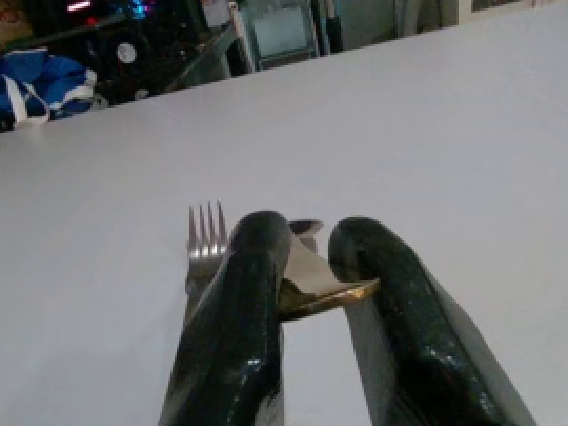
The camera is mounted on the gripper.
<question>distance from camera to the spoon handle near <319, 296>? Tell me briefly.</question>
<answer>It's roughly 71 mm from the lens.</answer>
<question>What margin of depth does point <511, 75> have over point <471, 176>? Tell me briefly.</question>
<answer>About 132 mm.</answer>
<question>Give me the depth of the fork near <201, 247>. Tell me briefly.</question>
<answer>It's about 225 mm away.</answer>
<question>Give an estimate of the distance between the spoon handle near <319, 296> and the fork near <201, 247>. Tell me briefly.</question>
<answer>About 163 mm, straight-line.</answer>
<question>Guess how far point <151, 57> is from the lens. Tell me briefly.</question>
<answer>Around 951 mm.</answer>
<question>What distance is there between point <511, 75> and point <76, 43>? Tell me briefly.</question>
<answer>Approximately 920 mm.</answer>
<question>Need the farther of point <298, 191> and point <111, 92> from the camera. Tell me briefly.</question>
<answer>The farther one is point <111, 92>.</answer>
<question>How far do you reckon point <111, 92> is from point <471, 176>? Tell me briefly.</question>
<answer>907 mm or so.</answer>
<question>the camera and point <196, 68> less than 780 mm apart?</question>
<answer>no</answer>
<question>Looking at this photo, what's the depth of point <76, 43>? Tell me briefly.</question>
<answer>918 mm from the camera.</answer>
